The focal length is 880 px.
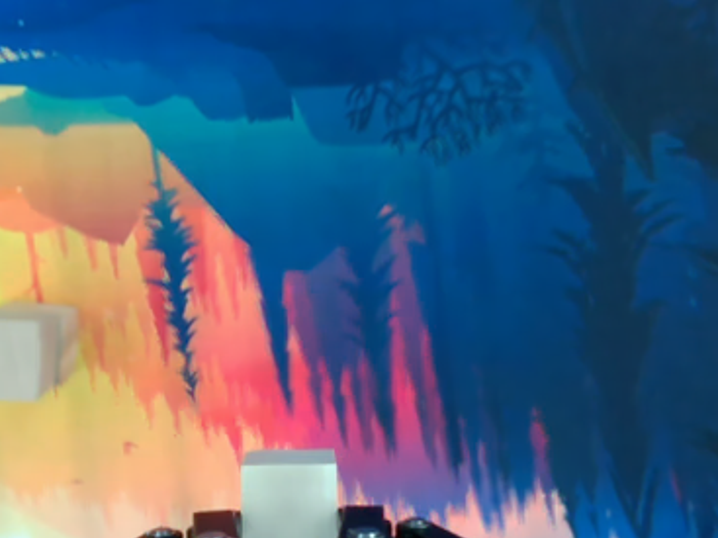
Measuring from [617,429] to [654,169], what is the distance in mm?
118

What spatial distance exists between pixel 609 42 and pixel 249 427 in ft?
0.754

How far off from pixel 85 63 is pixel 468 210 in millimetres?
176

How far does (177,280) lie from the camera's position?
380 millimetres

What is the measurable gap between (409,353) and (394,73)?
0.401ft

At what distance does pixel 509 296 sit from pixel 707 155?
0.106 m

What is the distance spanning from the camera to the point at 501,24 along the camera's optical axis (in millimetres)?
389

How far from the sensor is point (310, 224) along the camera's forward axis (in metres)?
0.385

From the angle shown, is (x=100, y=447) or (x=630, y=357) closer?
(x=100, y=447)

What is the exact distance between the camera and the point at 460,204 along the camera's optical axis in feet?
1.291

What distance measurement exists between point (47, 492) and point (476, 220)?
22.4 cm

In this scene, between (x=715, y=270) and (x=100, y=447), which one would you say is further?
(x=715, y=270)

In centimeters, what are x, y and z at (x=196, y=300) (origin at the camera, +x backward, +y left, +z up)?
(-38.2, 7.1, -1.4)

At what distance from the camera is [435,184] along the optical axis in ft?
1.284

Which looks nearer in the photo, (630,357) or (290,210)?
(290,210)

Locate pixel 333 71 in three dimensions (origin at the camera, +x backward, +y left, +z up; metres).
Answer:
(-0.381, 0.011, 0.084)

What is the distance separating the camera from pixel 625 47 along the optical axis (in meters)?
0.396

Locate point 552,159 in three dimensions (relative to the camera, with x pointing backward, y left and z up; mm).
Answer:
(-396, -84, 48)

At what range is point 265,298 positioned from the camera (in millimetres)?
386

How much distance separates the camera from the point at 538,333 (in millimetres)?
402

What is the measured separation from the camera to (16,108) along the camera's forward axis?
36.6 centimetres
